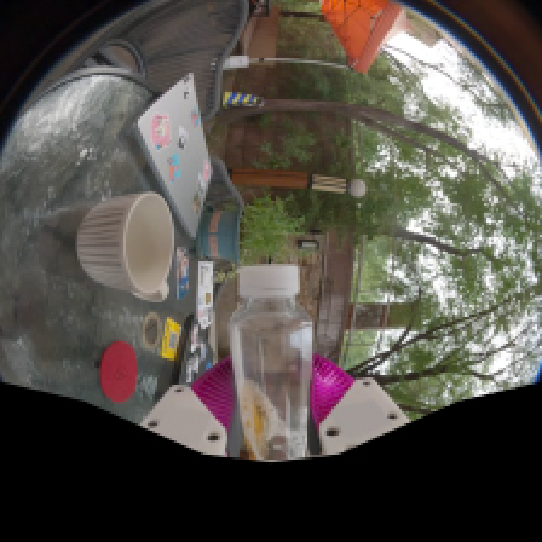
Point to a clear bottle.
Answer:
(272,359)

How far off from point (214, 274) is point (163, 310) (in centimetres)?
39.7

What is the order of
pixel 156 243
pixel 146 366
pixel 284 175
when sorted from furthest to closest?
pixel 284 175, pixel 146 366, pixel 156 243

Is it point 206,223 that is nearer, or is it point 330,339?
point 206,223

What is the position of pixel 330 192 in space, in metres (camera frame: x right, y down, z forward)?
(0.729, -0.975, 2.472)

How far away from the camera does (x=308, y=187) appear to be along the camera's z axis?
7.845ft

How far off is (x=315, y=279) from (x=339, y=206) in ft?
3.78

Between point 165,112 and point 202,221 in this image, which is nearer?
point 165,112

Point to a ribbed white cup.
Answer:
(127, 243)

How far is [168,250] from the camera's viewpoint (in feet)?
0.64

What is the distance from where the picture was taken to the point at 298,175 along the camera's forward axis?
2335 millimetres

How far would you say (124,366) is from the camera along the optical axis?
209mm

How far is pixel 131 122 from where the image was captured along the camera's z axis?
0.558 feet

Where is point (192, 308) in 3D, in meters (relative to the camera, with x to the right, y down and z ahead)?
(-0.209, 0.101, 0.521)

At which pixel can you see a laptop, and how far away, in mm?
(175, 136), 276 mm

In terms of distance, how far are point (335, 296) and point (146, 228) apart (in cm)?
325.2

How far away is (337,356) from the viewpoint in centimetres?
337.7

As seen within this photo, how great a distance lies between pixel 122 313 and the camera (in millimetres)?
223

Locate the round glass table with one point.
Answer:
[73, 146]

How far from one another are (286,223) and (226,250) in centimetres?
17.2

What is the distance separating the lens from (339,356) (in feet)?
11.07
